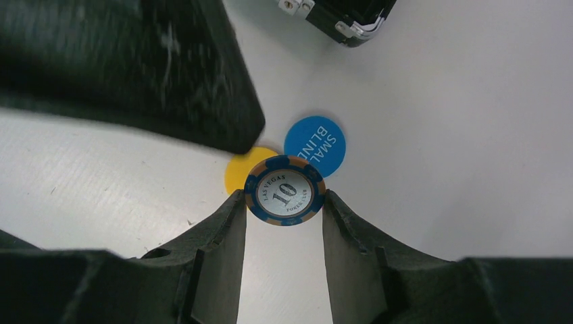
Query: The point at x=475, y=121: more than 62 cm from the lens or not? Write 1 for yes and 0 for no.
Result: 0
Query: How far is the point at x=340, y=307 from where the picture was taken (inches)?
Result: The point at x=340, y=307 has a depth from the camera of 3.4 in.
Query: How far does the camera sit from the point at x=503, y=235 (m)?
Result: In camera coordinates, the point at x=503, y=235 has a depth of 0.284 m.
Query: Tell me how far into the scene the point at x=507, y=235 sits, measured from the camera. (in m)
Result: The point at x=507, y=235 is at a depth of 0.285 m.
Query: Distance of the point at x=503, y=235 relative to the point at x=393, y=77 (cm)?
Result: Between the point at x=393, y=77 and the point at x=503, y=235, the distance is 19.4 cm.
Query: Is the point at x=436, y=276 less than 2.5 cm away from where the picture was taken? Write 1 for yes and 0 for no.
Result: 0
